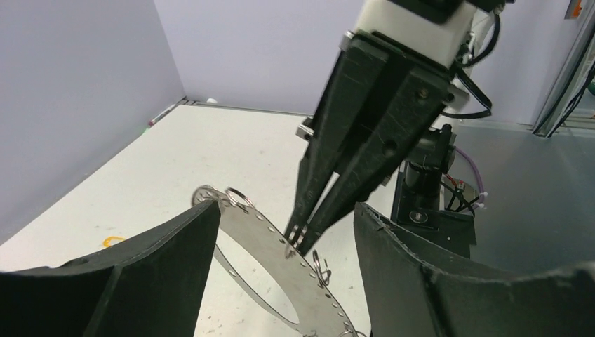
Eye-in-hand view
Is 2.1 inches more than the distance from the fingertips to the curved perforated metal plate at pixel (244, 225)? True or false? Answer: True
